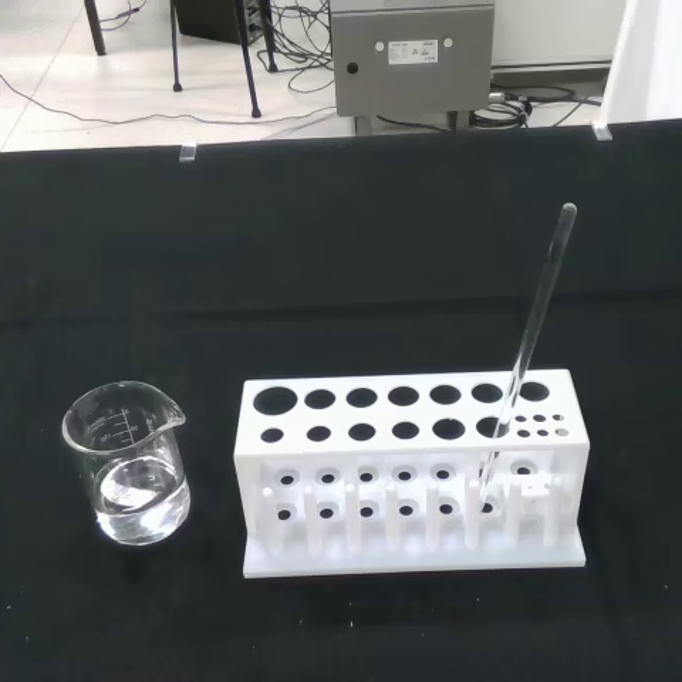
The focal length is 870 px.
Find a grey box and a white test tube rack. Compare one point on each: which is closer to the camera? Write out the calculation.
Grey box: at (411, 57), depth: about 240.6 cm
White test tube rack: at (411, 471), depth: about 56.5 cm
Depths: 56.5 < 240.6
Closer to the camera: white test tube rack
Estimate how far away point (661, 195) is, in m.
0.95
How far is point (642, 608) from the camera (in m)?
0.56
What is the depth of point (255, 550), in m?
0.60
